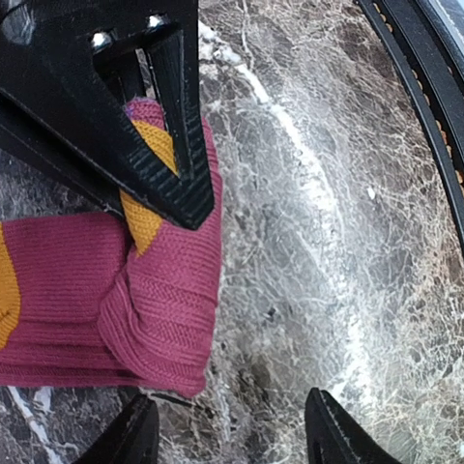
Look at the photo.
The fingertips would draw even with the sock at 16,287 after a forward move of 3.5 centimeters.
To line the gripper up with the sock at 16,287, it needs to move 8.9 centimeters to the left.
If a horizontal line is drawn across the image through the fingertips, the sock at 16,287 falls above it.
